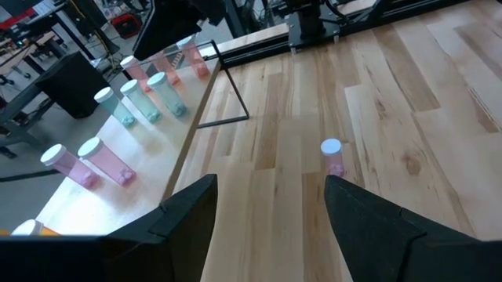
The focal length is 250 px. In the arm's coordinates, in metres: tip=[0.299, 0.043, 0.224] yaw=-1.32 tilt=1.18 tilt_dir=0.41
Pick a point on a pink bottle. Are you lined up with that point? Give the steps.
Pink bottle: pixel (95, 152)
Spot straight below the gripper: below the image
Offset right in the image ≈ -0.208 m
Offset up in the image ≈ 0.122 m
Image right, in the arm's axes = (cos(yaw), sin(yaw)) = (cos(-1.32), sin(-1.32)) = (0.248, -0.969)
Image up, in the arm's axes = (-sin(yaw), cos(yaw)) = (0.969, 0.248)
Move = offset right × image right + offset up × image up = -0.208 × (0.248, -0.969) + 0.122 × (0.969, 0.248) = (0.067, 0.232) m
Goal = tip + move = (0.299, 0.043) + (0.067, 0.232) = (0.366, 0.275) m
Length of the move = √(0.067² + 0.232²) = 0.241 m
Lined up (within 0.02 m)? 0.241 ≥ 0.02, so no
